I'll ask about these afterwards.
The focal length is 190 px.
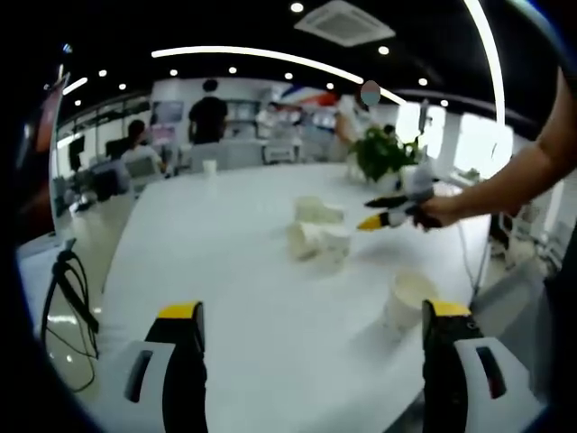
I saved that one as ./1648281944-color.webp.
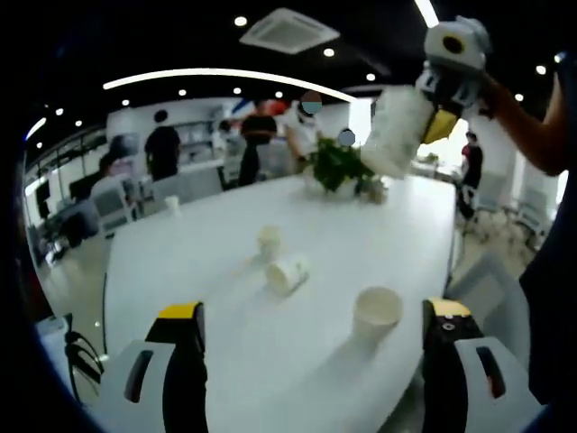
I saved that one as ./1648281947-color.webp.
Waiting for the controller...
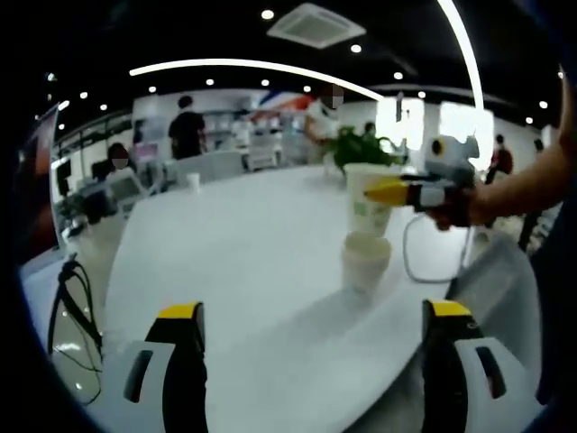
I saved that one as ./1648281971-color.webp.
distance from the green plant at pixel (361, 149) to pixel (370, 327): 31.4 in
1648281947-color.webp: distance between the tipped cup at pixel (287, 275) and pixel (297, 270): 1.6 in
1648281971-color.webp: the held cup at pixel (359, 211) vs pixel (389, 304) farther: pixel (389, 304)
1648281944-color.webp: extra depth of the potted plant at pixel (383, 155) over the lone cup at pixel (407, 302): 24.1 in
